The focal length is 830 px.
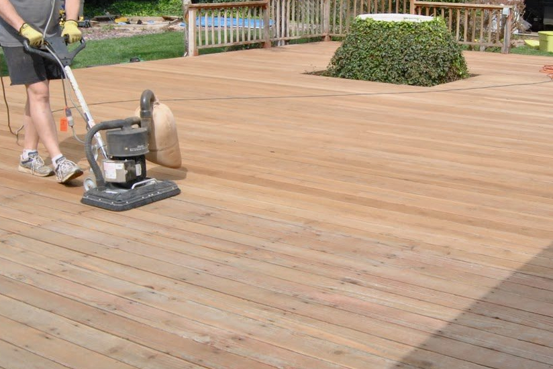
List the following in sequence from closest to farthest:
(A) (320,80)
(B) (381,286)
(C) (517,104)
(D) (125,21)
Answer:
(B) (381,286) → (C) (517,104) → (A) (320,80) → (D) (125,21)

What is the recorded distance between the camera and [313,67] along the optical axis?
874 cm

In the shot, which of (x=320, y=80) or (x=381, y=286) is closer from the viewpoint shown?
(x=381, y=286)

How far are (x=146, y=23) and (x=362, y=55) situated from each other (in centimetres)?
1080

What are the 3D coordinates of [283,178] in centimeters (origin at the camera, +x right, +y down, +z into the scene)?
(4, -3, 419)

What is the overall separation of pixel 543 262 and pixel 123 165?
179cm

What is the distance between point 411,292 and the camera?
2.76 metres

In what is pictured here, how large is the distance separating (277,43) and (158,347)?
882cm

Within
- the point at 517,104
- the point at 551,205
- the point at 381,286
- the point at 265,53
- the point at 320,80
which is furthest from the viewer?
the point at 265,53

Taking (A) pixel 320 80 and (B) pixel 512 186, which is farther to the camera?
(A) pixel 320 80

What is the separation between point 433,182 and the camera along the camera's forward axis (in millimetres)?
4120

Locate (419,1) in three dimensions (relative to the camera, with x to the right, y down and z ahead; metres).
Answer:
(2.06, -2.64, 11.80)

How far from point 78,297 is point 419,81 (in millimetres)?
5387

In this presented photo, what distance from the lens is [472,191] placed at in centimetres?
396

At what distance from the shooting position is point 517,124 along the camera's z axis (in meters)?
5.73

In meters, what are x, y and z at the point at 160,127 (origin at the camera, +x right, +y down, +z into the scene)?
(-0.50, -0.25, 3.59)

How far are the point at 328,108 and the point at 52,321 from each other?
3990 mm

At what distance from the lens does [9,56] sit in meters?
3.95

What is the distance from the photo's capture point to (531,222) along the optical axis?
3.50 metres

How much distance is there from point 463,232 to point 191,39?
22.2 ft

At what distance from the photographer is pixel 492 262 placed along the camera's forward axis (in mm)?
3032

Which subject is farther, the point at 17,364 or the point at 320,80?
the point at 320,80

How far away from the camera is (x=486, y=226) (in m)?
3.44
